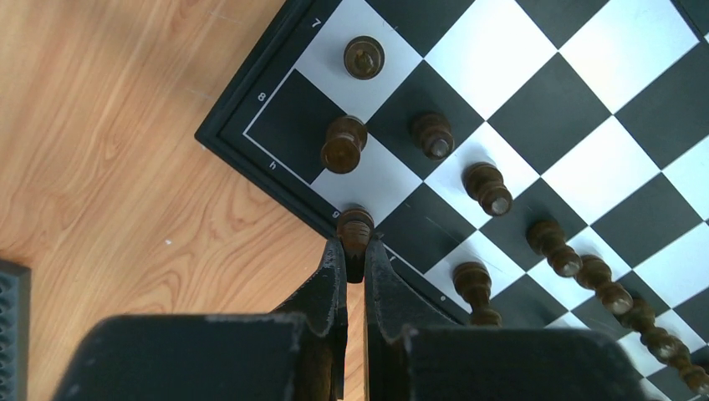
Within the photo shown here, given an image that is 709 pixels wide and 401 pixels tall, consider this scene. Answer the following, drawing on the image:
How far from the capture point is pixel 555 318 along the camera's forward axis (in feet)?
0.614

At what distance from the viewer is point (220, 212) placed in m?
0.192

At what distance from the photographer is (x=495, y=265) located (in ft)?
0.574

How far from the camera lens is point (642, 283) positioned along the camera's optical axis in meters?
0.176

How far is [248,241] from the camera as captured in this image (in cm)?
19.9

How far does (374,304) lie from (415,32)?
10.3 centimetres

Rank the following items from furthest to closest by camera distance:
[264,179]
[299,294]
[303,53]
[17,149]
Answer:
[17,149] → [264,179] → [303,53] → [299,294]

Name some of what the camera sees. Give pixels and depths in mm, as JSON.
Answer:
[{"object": "black-and-white checked board", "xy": [226, 139], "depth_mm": 154}]

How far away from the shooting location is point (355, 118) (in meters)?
0.148

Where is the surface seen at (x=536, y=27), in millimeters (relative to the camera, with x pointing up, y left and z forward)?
(65, -64, 131)

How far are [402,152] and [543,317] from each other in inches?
4.62

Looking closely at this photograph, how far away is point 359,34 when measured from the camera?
0.135 meters

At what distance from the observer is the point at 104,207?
0.193m

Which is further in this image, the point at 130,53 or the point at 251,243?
the point at 251,243

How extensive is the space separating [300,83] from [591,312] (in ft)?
0.596

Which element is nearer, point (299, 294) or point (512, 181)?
point (299, 294)

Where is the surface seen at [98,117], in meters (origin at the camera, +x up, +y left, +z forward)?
(0.042, 0.127, 0.173)

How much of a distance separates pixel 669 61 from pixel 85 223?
28.3cm
